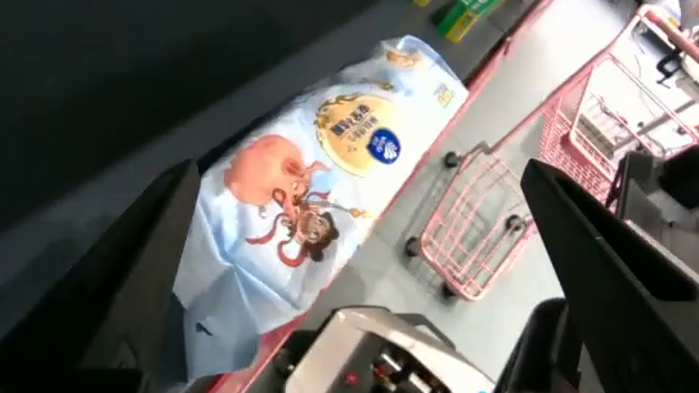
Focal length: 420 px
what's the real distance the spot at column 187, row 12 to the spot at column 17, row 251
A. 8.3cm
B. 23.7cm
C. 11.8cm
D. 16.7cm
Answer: B
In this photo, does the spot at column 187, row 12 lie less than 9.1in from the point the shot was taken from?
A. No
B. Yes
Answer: A
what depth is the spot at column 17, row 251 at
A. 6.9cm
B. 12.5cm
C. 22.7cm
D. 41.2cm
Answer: C
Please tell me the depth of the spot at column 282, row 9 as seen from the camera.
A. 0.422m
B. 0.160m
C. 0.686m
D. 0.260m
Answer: A
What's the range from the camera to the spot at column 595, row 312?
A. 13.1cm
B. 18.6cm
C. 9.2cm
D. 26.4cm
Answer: C
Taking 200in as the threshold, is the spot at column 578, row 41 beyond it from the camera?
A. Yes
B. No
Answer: B
